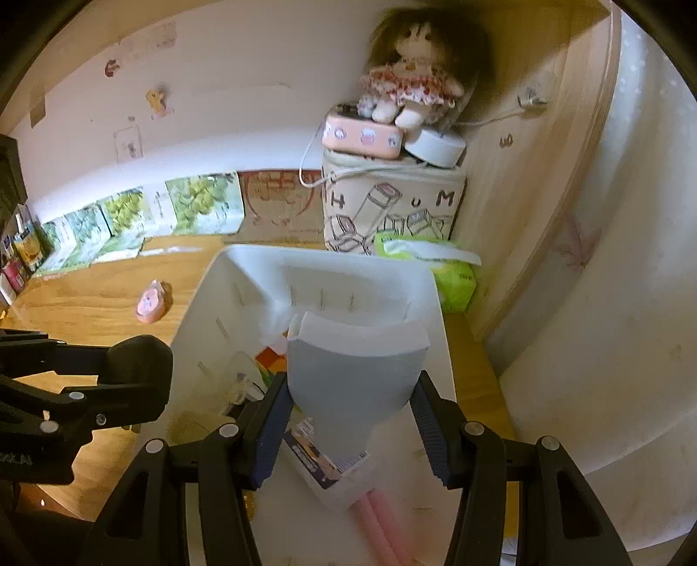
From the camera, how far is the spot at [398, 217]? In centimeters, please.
I'd estimate 35.6cm.
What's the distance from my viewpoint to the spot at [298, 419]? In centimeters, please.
It's roughly 21.7cm from the lens.
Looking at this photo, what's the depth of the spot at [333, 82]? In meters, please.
Close to 0.304m.
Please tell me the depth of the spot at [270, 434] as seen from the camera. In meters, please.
I'd estimate 0.082m.
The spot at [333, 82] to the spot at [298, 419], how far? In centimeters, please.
Estimated: 45.4cm.
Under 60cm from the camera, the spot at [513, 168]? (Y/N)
Y
